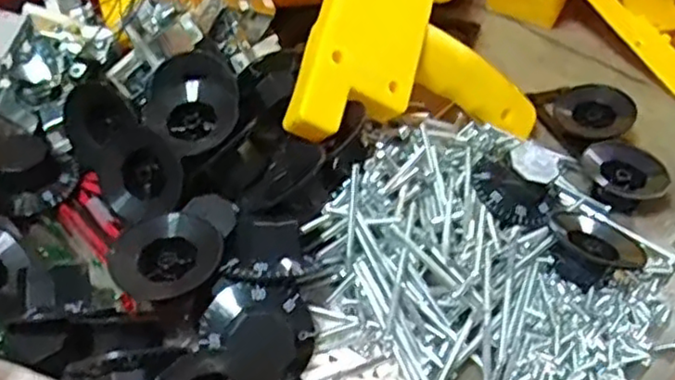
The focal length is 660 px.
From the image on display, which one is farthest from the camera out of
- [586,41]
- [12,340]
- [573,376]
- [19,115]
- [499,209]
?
[586,41]

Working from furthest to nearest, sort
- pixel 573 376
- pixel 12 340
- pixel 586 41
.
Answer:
pixel 586 41, pixel 573 376, pixel 12 340

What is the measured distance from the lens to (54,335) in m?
0.27

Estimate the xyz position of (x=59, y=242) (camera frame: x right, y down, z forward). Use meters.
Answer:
(-0.141, 0.027, 0.337)

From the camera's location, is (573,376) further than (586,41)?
No

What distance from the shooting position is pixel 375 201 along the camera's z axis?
0.32 m

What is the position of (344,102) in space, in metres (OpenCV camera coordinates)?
(0.004, -0.046, 0.345)

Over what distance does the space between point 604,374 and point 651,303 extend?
5.8 cm

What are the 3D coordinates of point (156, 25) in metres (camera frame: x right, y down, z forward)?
(-0.097, -0.088, 0.357)

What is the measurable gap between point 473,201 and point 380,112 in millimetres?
68

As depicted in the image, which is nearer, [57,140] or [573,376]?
[573,376]

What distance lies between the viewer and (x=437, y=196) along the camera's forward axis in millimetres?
354

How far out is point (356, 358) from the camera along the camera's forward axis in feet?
0.97

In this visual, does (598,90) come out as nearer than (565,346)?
No

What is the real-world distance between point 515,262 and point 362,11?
15.1cm

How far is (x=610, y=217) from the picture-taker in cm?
38.0

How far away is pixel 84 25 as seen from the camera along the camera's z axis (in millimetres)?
421

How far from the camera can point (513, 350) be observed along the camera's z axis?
0.30m

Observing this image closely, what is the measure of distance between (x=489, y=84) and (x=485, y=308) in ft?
0.50

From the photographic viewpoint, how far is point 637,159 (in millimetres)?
392

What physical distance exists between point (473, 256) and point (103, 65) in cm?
24.4

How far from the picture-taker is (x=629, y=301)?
0.33 metres

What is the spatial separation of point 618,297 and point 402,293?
112mm
